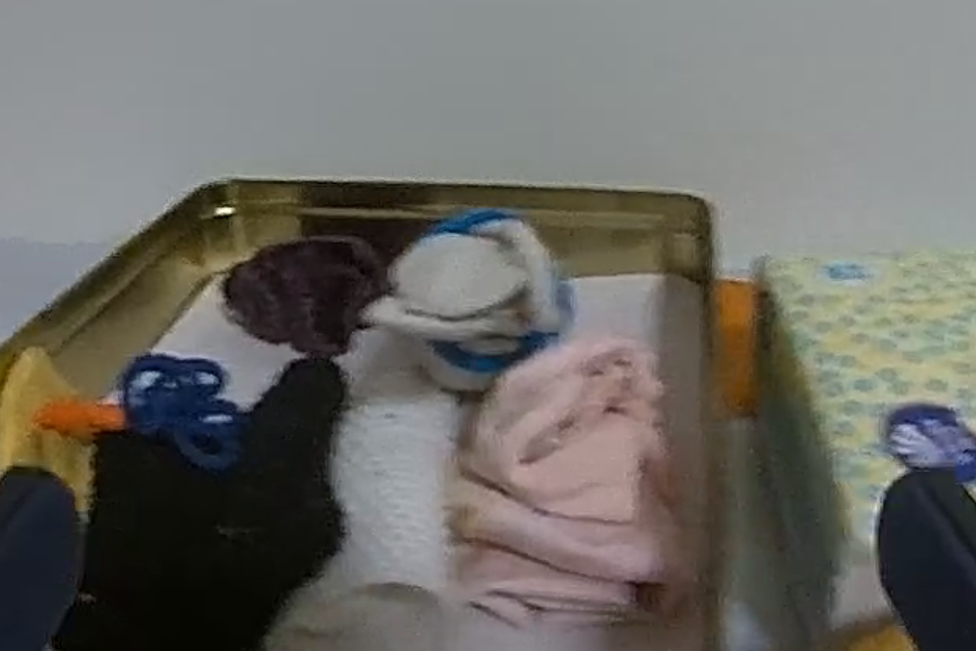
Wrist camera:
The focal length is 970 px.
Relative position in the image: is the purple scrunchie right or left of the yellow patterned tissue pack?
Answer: left
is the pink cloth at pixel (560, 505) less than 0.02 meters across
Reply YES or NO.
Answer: NO
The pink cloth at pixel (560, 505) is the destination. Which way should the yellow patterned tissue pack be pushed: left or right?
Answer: left
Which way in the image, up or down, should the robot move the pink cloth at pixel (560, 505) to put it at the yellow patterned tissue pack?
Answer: up
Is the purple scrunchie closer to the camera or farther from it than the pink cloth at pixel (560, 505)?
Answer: farther
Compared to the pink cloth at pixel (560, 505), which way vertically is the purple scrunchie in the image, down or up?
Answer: up
